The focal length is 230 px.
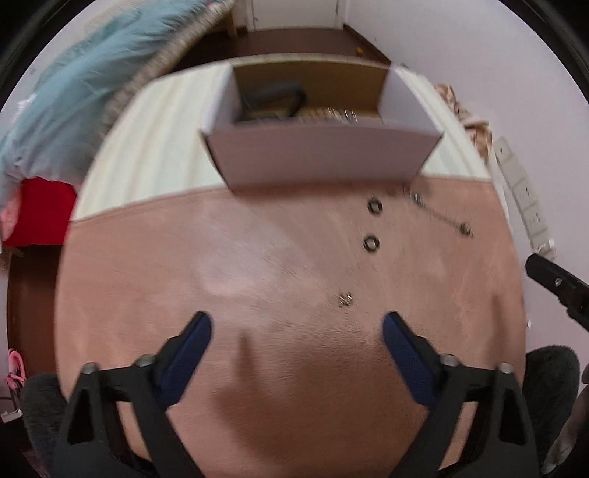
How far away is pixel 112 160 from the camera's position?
0.21 m

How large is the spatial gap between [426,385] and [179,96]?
0.42 metres

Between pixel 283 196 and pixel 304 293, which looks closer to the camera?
pixel 304 293

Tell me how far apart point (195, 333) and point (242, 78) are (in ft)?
0.78

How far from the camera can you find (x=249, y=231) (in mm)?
179

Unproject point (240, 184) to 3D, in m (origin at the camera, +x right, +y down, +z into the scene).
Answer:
(-0.049, -0.057, 0.190)

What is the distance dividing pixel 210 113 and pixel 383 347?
21.4 cm

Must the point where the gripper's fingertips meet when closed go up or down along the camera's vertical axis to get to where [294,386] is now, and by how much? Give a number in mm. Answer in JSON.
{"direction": "down", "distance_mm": 63}

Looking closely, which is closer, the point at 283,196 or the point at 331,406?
the point at 331,406

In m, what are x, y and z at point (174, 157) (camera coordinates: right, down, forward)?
(-0.135, -0.102, 0.209)

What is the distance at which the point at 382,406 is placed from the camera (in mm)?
133

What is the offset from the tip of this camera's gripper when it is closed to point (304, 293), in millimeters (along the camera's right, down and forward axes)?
(7, -3, 33)

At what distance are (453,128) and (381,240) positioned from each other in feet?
0.80

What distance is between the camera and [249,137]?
136 millimetres

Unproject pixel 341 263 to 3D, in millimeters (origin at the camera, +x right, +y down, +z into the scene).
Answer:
(34, 11, 170)

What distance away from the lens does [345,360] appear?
5.77 inches

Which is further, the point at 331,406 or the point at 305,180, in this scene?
the point at 305,180

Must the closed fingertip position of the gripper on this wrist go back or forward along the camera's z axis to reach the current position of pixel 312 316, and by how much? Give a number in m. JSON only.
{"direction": "forward", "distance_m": 0.027}

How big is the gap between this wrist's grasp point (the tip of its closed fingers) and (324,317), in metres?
0.04

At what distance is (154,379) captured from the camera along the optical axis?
0.06 meters

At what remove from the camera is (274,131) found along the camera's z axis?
134mm

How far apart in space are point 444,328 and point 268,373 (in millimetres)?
145

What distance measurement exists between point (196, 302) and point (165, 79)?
1.392ft

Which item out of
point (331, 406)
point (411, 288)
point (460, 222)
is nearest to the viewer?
point (331, 406)

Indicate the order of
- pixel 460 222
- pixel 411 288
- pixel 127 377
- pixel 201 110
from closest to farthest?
pixel 127 377 < pixel 411 288 < pixel 460 222 < pixel 201 110

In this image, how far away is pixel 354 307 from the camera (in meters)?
0.16

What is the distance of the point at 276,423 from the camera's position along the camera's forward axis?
0.424 feet
